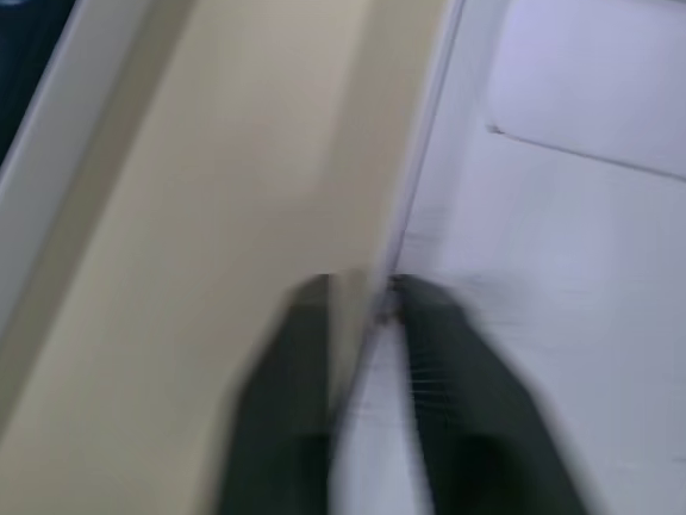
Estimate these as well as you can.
Q1. Which object has the greater depth, the spot at pixel (x=113, y=265) or the spot at pixel (x=324, y=328)?
A1. The spot at pixel (x=113, y=265).

Q2. Range to the spot at pixel (x=43, y=258)? No need to be exact.
A2. ~11 cm.

Q3. does the spot at pixel (x=12, y=208) exceed 6.6 cm in distance from the camera
Write 1 for yes and 0 for no.
A3. 1

Q4. please estimate depth for the spot at pixel (x=184, y=179)
No need to be exact.
A4. ~11 cm.

Q5. I'd like the distance from the camera to the spot at pixel (x=95, y=88). No need to be exact.
A5. ~10 cm.

Q6. So how far is the spot at pixel (x=648, y=315) from the spot at pixel (x=113, y=265)? No need to be exact.
A6. ~12 cm.

